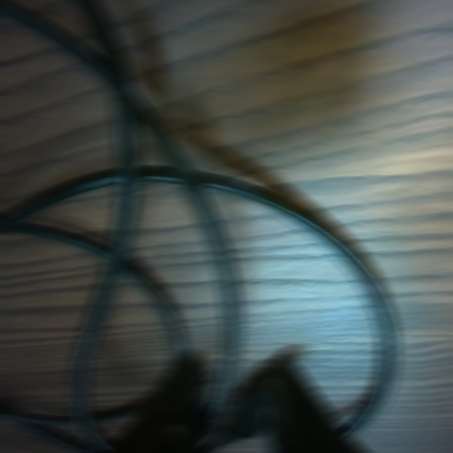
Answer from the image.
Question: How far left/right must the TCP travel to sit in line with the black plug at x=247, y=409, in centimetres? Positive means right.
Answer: +0.1

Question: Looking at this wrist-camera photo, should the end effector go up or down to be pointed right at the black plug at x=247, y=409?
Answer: down

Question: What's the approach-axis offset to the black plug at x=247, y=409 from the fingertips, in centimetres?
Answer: 4.6

